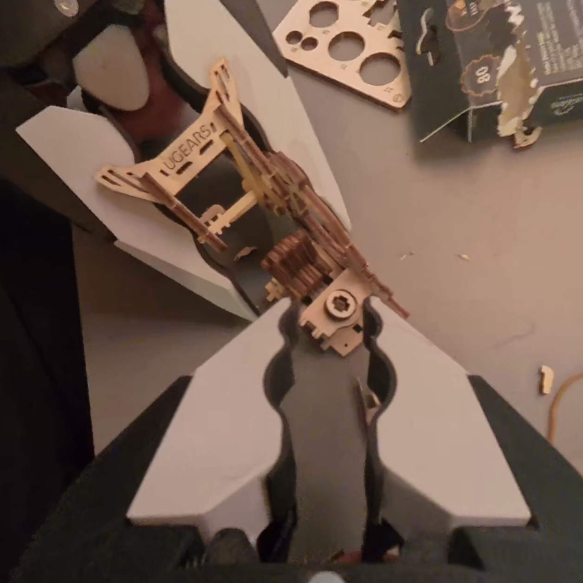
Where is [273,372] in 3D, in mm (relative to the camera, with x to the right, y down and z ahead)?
(-4, 22, 96)

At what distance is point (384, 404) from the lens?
9.7 cm

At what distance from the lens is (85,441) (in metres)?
0.191

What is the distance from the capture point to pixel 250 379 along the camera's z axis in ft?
0.301

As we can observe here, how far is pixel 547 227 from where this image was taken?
0.160m

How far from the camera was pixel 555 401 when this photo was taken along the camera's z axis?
0.134m

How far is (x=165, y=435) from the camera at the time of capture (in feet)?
0.253

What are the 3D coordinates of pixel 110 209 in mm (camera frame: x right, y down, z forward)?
(-61, -26, 143)

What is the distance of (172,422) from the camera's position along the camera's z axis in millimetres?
80

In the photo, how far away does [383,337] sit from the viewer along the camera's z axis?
0.105 metres

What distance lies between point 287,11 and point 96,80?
13.8 cm

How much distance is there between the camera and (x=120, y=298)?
0.202m

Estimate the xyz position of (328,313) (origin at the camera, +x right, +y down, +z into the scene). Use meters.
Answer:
(0.016, 0.011, 0.152)

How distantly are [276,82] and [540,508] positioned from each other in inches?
6.01
